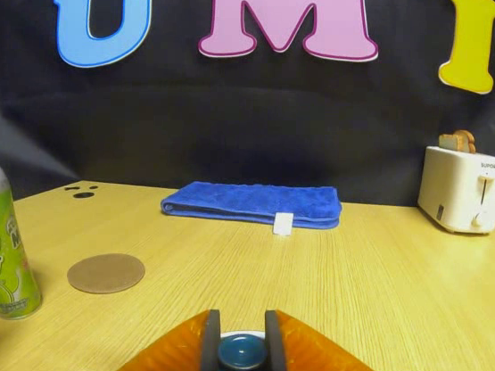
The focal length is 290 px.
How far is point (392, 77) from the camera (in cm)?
52.6
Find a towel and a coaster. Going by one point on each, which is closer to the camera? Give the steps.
Towel: at (251, 201), depth ≈ 62.2 cm
Coaster: at (105, 273), depth ≈ 32.2 cm
Comparison: 32.2 < 62.2
Answer: coaster
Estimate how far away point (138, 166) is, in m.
0.758
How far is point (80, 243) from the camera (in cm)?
41.1
